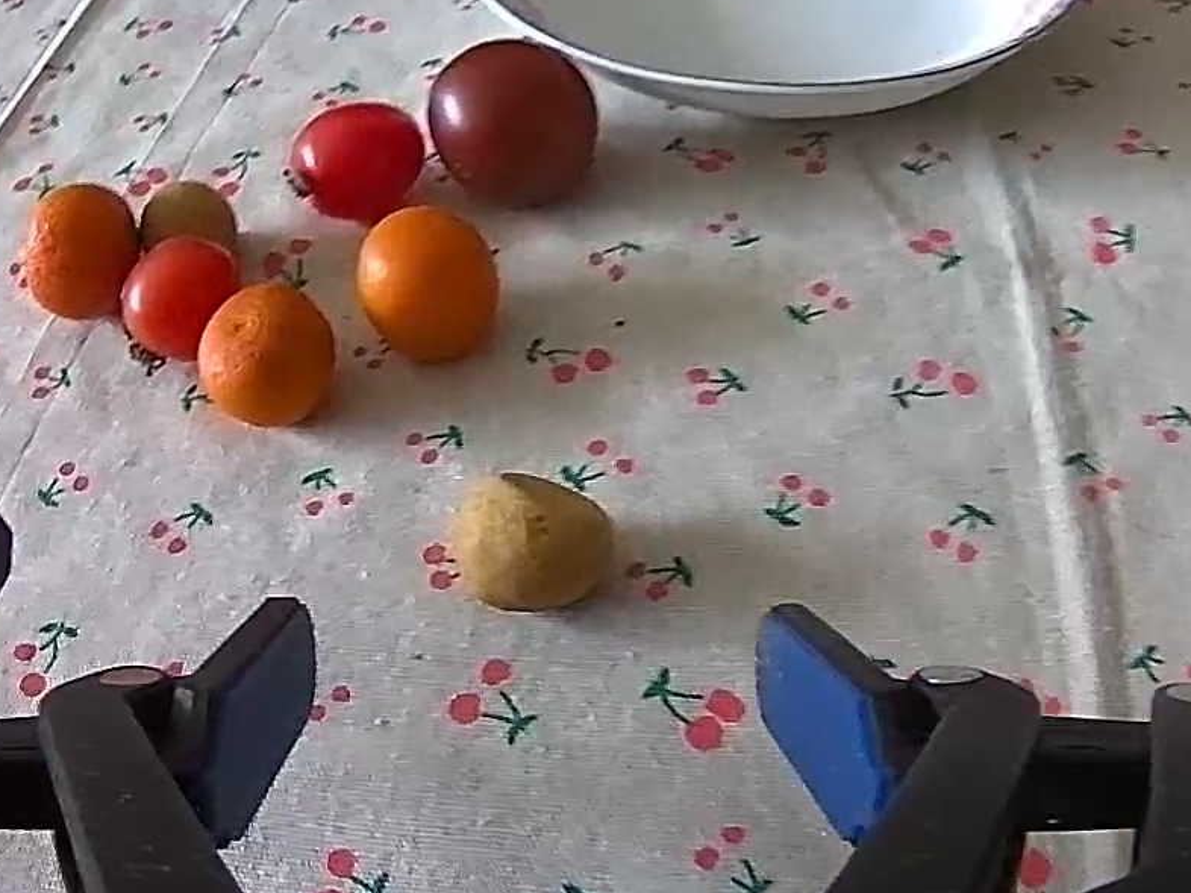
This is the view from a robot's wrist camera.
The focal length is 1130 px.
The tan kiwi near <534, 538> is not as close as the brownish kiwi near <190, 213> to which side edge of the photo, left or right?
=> Left
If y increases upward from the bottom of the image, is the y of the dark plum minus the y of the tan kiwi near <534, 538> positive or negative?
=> Positive
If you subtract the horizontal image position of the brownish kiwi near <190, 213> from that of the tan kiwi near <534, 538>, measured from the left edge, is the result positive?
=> Yes
